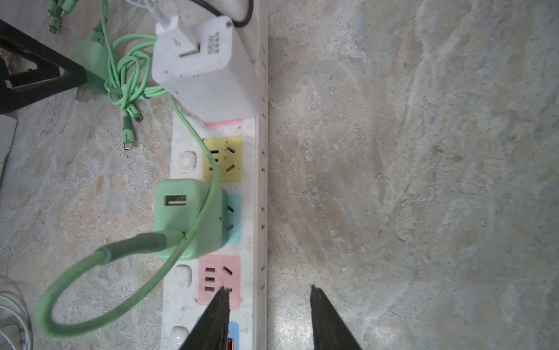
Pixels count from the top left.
Is the gripper's left side, from the camera's view, the side facing the power strip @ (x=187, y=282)? Yes.
Moving sideways at a steady speed, the green plug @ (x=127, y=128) would exit the picture quickest by heading which way, left or right? Left.
Moving at the same steady speed straight from the camera, which could the gripper reach first, the green plug or the power strip? The power strip.
Seen through the back of a slide of this image, which side holds the power strip, right or left? Right.
Applying a synthetic depth-of-field filter focused right near the lens, which would lose less detail, the power strip or the green plug? The power strip.
For the shortest reach from an image edge to the green plug, should the arm enter from the right or left edge? Left.
